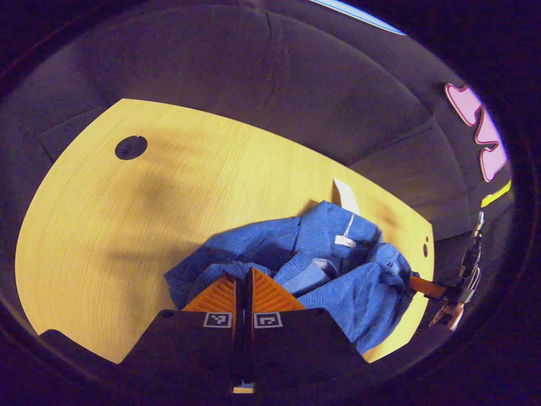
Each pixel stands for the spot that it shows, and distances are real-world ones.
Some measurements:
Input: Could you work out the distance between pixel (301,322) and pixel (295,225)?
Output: 0.189 metres.
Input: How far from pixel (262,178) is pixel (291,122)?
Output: 0.134 metres.
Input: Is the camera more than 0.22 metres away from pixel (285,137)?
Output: Yes.
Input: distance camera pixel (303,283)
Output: 0.183 metres.
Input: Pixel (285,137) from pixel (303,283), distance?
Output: 0.295 metres.
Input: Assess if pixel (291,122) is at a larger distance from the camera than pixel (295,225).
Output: Yes.
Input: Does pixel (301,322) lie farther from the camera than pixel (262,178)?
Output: No.
